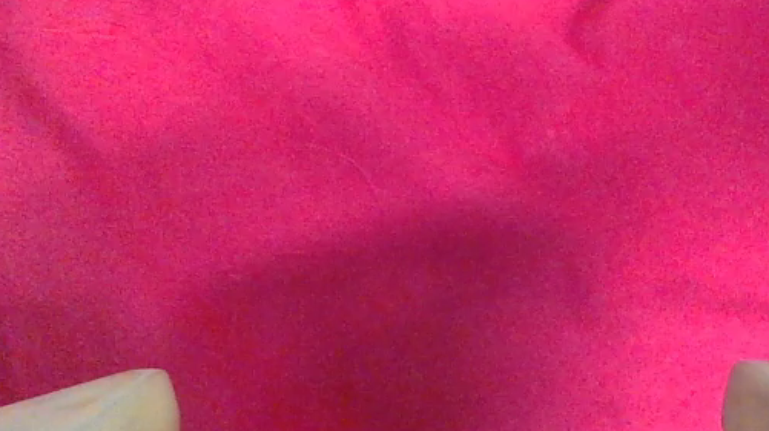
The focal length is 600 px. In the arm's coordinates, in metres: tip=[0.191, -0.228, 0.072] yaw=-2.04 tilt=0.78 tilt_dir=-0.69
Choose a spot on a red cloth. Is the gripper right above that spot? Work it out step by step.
Red cloth: pixel (444, 131)
Going straight down, the gripper lands at: (402, 382)
Offset right in the image ≈ 0.011 m
Offset up in the image ≈ 0.064 m
Image right, in the arm's axes = (cos(yaw), sin(yaw)) = (cos(-2.04), sin(-2.04)) = (-0.452, -0.892)
Image up, in the arm's axes = (-sin(yaw), cos(yaw)) = (0.892, -0.452)
Move = offset right × image right + offset up × image up = 0.011 × (-0.452, -0.892) + 0.064 × (0.892, -0.452) = (0.052, -0.039) m
Goal = tip + move = (0.191, -0.228) + (0.052, -0.039) = (0.243, -0.267) m
Length of the move = √(0.052² + (-0.039)²) = 0.065 m
Lined up (within 0.02 m)? 0.065 ≥ 0.02, so no
